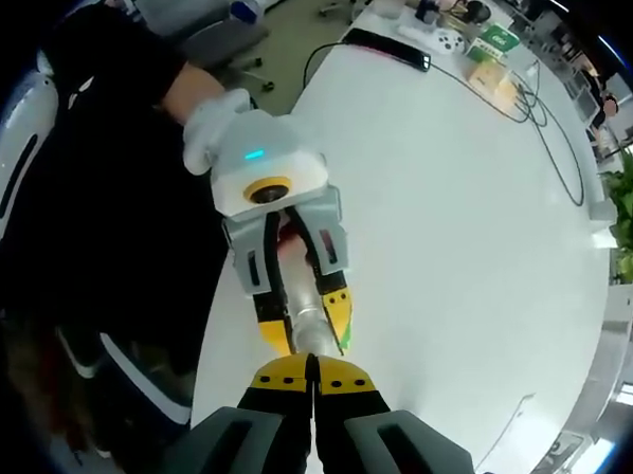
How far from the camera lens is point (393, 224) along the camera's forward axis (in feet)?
0.79

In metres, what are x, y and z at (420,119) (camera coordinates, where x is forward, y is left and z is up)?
(0.267, -0.148, 0.172)

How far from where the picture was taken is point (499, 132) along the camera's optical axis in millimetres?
279

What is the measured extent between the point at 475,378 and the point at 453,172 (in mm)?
297

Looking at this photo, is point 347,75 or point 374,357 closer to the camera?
point 374,357

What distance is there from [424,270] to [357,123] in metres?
0.20

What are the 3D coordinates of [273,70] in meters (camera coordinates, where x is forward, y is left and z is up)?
(1.202, 0.295, 1.139)

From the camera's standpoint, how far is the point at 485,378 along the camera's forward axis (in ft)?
0.70

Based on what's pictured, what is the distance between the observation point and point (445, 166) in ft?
0.84

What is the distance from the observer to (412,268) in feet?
0.77

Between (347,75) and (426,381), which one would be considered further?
(347,75)

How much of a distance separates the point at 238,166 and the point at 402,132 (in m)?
0.24

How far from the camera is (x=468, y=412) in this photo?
204mm

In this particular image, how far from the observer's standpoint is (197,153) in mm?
108

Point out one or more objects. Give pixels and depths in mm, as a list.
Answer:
- bottle (309, 328): 160 mm

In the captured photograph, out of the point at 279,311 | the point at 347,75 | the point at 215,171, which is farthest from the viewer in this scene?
the point at 347,75

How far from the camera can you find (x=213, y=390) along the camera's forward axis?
0.20 metres

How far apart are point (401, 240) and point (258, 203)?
17.2cm
